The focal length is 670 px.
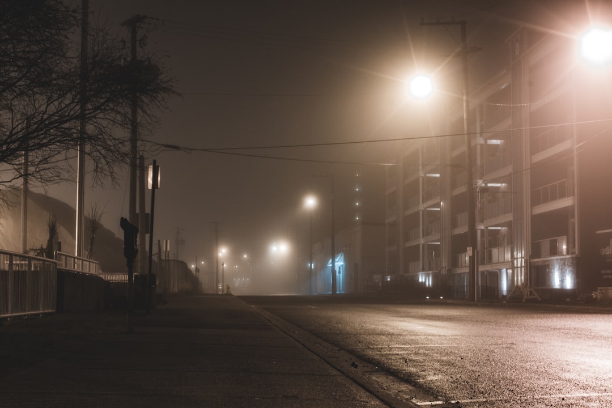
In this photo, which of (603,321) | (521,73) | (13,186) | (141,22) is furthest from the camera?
(521,73)

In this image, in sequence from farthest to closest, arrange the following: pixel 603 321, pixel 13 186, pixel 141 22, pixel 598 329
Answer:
1. pixel 141 22
2. pixel 603 321
3. pixel 598 329
4. pixel 13 186

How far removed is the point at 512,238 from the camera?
40.9 metres

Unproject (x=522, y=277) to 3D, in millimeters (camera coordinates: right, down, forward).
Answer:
(12718, 4306, 39062)

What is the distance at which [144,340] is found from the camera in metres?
11.5

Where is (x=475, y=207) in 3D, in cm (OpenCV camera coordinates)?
(1200, 22, 4706)

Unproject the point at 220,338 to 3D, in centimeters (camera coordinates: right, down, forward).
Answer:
(-157, 245, 1216)

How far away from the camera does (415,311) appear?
2189 cm

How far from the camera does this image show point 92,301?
21250mm

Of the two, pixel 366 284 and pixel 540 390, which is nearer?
pixel 540 390

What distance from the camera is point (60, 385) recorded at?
6.55 meters

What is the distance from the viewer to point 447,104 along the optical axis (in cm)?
5253

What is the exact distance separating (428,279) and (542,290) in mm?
22576

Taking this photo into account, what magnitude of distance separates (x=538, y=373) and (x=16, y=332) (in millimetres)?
9270

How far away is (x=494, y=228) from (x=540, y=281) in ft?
30.0

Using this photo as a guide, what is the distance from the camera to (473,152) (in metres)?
48.8

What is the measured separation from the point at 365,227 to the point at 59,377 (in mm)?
73219

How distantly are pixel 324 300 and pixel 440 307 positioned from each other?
1071 cm

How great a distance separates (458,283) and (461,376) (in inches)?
1806

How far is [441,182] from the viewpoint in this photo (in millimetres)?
54281

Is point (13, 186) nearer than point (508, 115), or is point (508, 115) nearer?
point (13, 186)

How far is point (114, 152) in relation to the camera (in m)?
10.3

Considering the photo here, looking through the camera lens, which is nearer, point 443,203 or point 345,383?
point 345,383
